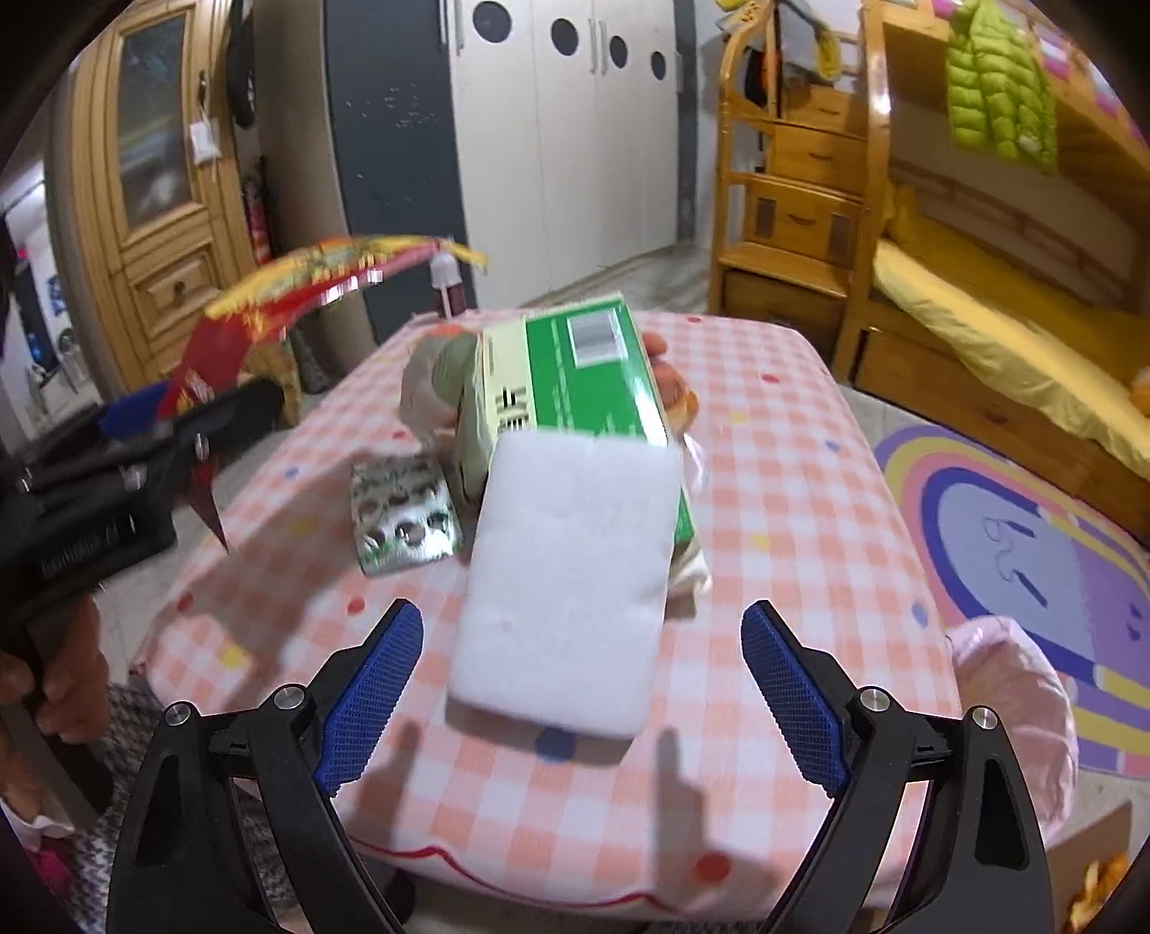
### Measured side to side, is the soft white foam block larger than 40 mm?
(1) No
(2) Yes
2

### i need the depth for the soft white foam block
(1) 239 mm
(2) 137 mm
2

